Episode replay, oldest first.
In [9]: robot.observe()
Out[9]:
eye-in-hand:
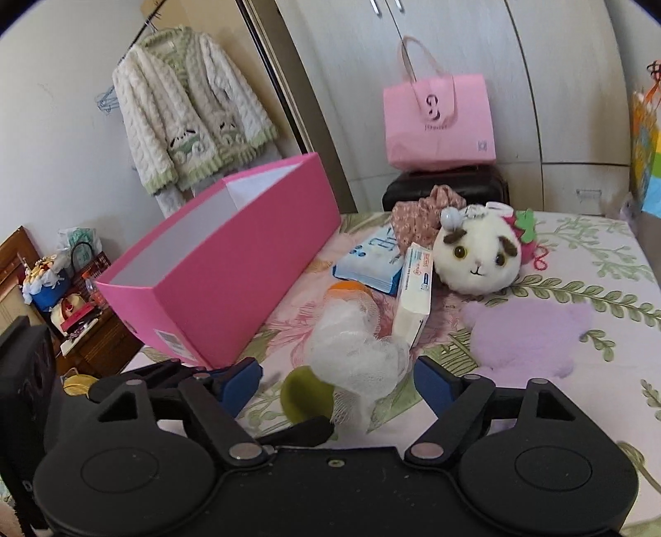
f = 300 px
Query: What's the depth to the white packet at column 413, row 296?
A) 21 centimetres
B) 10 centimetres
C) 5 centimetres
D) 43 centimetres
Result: A
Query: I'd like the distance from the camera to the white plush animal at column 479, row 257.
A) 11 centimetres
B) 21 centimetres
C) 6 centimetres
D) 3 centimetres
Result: B
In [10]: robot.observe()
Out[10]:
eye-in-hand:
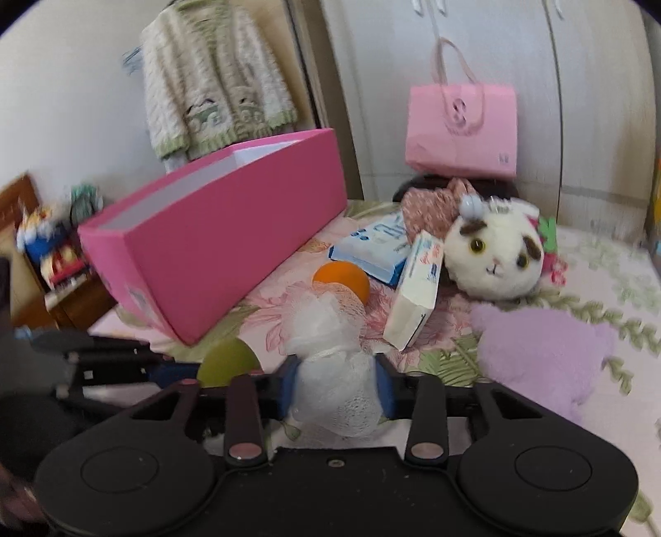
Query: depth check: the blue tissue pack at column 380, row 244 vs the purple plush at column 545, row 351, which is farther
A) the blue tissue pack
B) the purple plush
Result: A
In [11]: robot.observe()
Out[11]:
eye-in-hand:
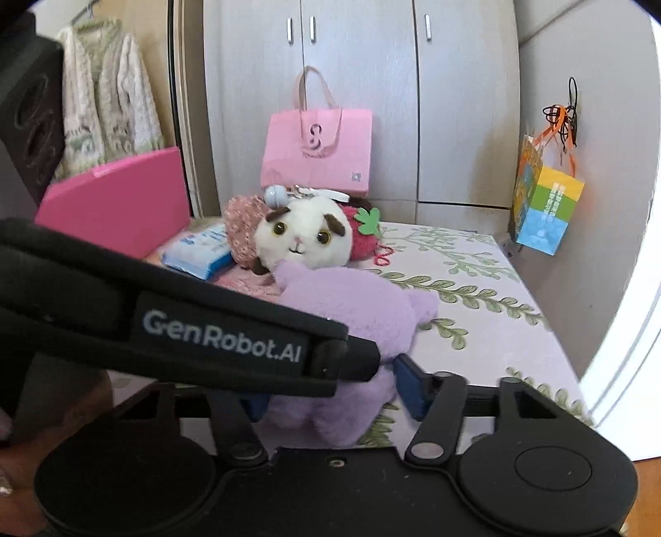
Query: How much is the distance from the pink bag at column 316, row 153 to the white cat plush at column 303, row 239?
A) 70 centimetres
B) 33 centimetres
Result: A
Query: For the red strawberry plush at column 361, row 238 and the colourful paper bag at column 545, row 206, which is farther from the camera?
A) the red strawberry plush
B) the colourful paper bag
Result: B
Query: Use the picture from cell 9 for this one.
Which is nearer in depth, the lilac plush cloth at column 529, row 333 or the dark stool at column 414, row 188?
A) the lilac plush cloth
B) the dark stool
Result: A
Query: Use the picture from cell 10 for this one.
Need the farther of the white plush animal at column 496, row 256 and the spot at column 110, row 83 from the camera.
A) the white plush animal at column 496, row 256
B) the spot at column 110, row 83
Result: B
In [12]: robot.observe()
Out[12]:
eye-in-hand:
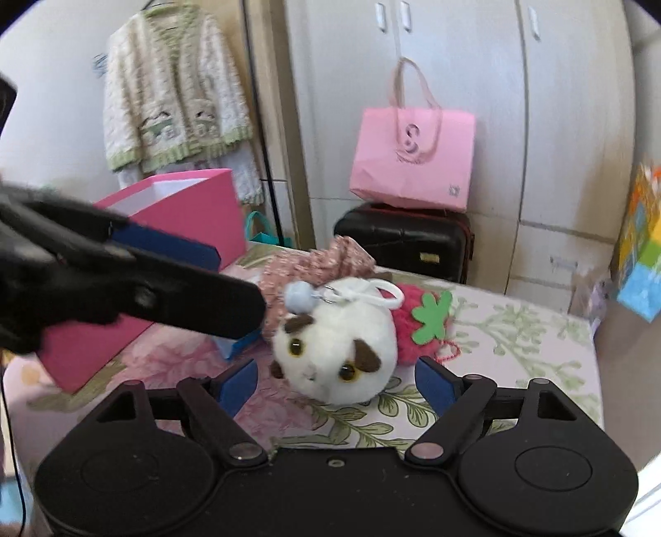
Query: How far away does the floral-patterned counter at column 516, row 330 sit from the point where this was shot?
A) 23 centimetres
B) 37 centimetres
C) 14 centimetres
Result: A
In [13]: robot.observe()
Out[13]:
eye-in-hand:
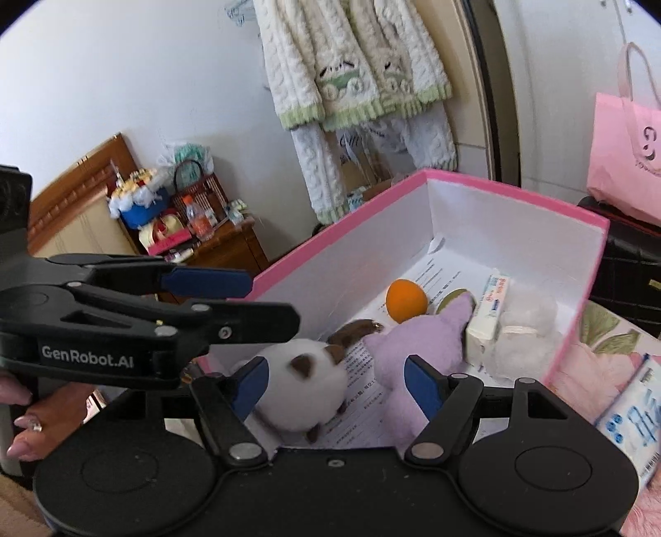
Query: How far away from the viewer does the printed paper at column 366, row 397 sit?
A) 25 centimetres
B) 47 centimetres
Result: A
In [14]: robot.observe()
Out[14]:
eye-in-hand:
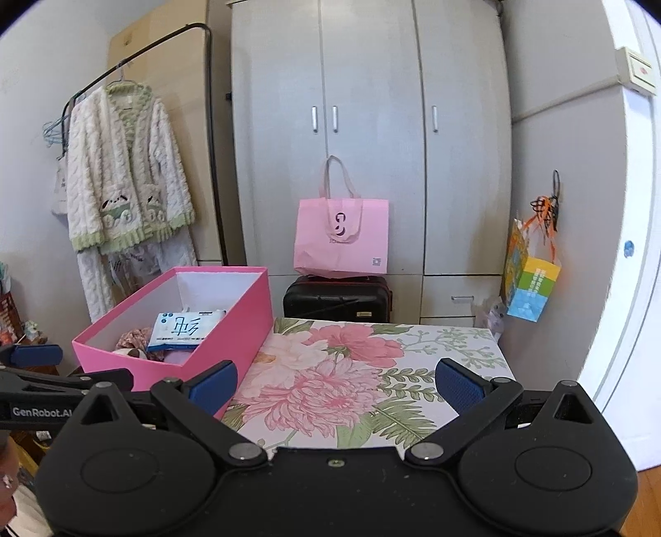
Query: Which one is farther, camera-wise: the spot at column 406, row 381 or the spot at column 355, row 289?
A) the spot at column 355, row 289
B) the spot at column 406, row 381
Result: A
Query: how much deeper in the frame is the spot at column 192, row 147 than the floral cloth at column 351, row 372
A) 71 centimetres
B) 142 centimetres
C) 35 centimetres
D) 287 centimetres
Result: A
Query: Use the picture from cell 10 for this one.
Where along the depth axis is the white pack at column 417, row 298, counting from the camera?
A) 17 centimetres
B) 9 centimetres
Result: A
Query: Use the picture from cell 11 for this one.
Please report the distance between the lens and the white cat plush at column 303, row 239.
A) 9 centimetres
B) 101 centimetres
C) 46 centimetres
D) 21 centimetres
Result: D
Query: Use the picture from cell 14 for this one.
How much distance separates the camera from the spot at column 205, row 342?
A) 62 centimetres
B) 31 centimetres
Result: B
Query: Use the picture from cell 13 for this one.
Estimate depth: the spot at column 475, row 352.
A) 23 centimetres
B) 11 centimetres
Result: A
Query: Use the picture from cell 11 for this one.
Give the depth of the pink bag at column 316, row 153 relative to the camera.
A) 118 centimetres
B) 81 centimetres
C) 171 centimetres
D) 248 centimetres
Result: B
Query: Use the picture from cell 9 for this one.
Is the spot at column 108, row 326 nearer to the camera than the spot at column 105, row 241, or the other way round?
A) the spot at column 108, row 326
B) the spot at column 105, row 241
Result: A
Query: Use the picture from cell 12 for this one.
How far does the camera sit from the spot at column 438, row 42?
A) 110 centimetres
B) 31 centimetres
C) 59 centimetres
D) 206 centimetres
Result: C
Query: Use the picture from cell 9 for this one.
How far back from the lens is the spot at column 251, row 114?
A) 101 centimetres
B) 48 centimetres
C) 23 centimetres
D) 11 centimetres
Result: A
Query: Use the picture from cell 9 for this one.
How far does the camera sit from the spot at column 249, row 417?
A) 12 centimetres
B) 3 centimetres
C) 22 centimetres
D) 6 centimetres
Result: C
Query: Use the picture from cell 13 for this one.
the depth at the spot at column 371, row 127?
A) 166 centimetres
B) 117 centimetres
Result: B
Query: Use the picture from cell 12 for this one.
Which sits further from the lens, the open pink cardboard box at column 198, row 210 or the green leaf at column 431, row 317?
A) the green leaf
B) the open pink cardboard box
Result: B
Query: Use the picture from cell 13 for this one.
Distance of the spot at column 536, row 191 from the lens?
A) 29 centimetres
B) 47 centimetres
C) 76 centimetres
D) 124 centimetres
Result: C
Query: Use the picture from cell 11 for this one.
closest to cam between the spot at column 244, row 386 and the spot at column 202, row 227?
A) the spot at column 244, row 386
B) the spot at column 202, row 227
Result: A
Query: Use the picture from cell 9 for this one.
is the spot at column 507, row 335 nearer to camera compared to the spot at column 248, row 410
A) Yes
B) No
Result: A
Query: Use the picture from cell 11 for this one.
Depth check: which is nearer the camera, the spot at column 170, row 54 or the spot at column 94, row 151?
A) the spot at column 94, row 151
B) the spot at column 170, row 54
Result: B
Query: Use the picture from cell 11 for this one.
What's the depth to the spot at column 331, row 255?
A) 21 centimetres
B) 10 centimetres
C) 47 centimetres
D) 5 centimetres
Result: A
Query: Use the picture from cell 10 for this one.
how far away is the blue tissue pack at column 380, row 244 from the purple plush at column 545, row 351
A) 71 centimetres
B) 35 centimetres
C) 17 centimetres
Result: C
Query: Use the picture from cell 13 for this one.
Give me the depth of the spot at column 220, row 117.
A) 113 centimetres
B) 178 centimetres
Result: A
